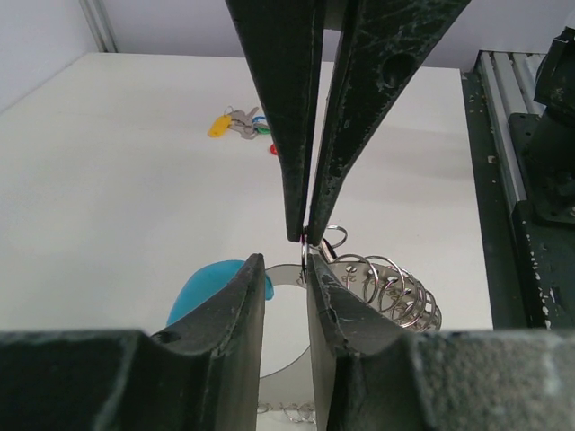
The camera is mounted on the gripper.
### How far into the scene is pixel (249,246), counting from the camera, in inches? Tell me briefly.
The estimated depth of pixel (249,246) from the camera is 15.1in.

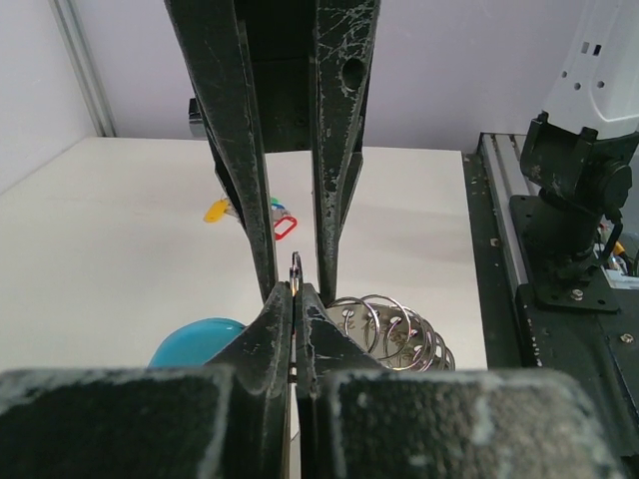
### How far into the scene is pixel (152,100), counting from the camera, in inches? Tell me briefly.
The estimated depth of pixel (152,100) from the camera is 32.4in.

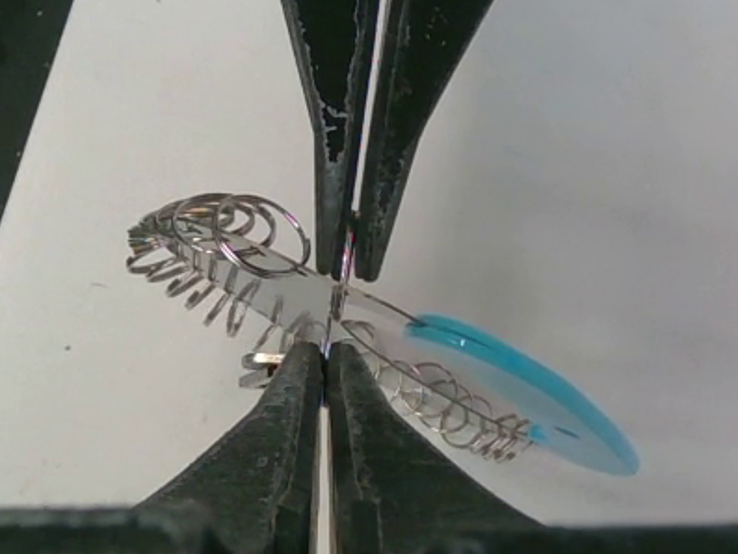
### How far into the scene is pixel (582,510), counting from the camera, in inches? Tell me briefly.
The estimated depth of pixel (582,510) from the camera is 12.9in.

